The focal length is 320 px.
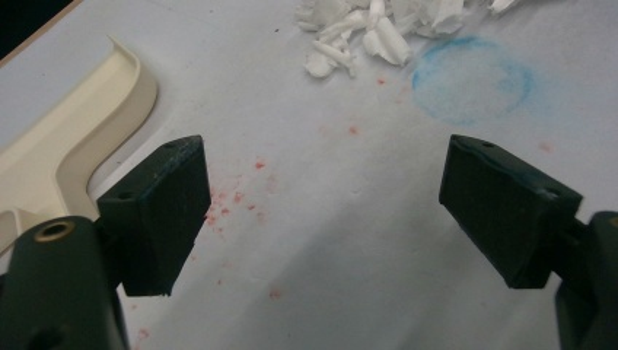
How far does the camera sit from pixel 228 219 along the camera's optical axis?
139mm

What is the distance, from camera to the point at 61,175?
6.41 inches

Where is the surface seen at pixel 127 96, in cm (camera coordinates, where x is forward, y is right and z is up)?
(17.7, -10.2, 4.4)

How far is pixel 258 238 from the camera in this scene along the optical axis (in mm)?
129

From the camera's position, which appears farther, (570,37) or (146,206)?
(570,37)

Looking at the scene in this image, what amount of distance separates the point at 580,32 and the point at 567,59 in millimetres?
15

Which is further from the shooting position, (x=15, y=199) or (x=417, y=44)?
(x=15, y=199)

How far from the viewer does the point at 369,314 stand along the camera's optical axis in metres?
0.103

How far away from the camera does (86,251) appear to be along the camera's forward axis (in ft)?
0.203

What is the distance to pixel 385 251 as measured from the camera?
111 millimetres

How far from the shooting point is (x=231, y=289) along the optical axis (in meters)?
0.122

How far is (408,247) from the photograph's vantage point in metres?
0.109

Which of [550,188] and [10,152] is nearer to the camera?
[550,188]

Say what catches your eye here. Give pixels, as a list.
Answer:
- faint blue ring [470,76]
- dustpan [73,139]

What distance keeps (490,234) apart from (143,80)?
193 mm

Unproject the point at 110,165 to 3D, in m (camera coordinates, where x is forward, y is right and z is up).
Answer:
(0.182, -0.115, 0.006)

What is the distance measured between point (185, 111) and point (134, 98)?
29 millimetres

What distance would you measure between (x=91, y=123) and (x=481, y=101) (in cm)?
23.0
